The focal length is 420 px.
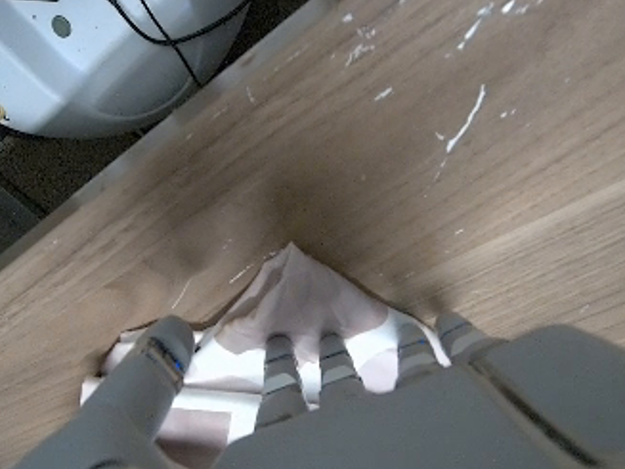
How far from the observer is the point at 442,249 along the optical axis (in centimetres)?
19.1

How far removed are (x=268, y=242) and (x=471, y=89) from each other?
89 millimetres

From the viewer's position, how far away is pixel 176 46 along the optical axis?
0.666 metres

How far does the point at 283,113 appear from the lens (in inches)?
5.84

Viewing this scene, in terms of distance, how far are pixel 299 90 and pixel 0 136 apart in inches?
44.16

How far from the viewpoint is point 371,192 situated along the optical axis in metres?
0.170

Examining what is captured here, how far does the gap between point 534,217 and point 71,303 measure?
0.684 feet

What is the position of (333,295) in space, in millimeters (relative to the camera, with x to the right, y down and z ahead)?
(8, 24, 176)

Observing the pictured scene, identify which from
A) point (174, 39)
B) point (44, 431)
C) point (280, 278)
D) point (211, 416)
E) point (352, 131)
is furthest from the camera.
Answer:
point (174, 39)

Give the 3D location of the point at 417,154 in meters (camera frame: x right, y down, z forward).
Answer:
(0.037, -0.026, 0.162)

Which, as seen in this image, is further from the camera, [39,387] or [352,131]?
[39,387]

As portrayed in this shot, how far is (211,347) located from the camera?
0.189 metres

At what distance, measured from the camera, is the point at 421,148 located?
161 millimetres

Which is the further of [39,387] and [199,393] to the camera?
[39,387]

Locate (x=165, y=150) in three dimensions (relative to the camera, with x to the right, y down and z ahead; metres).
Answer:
(-0.053, -0.027, 0.151)

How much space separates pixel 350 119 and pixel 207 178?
55 millimetres

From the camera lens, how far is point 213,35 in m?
0.680

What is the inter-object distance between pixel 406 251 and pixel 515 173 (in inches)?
1.90

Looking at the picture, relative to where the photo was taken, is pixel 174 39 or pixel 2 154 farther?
pixel 2 154

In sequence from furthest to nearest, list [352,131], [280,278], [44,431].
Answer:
[44,431], [280,278], [352,131]

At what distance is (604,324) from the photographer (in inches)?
9.12

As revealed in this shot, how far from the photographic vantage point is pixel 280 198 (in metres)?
0.168

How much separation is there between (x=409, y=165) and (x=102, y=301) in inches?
5.84
